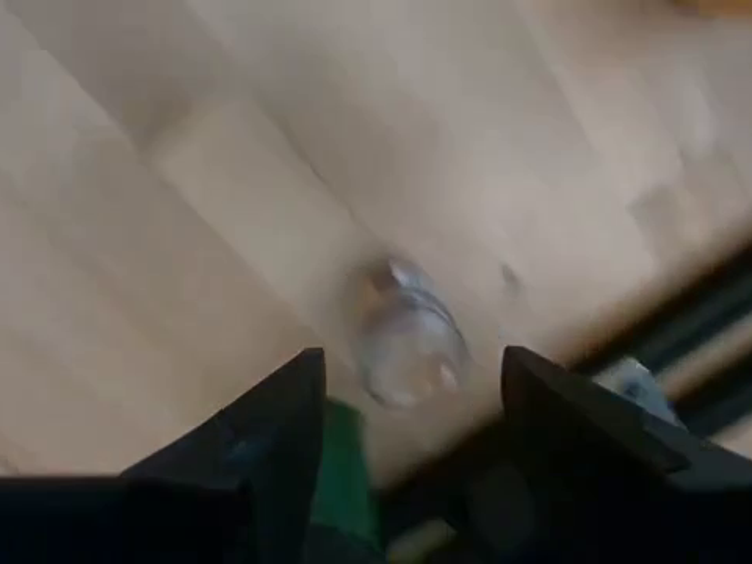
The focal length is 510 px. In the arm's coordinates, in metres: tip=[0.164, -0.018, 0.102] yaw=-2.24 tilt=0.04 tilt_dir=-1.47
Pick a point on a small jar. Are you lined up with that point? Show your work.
Small jar: at (404, 332)
Where the gripper would land: (389, 238)
Error right in the image ≈ 0.004 m
Error up in the image ≈ -0.024 m
Image right, in the arm's axes = (cos(yaw), sin(yaw)) = (cos(-2.24), sin(-2.24)) = (-0.620, -0.784)
Image up, in the arm's axes = (-sin(yaw), cos(yaw)) = (0.784, -0.620)
Move = error right × image right + error up × image up = 0.004 × (-0.620, -0.784) + (-0.024) × (0.784, -0.620) = (-0.021, 0.012) m
Target = tip + move = (0.164, -0.018) + (-0.021, 0.012) = (0.143, -0.006) m
Length of the move = √((-0.021)² + 0.012²) = 0.024 m
Lined up (within 0.02 m)? 0.024 ≥ 0.02, so no
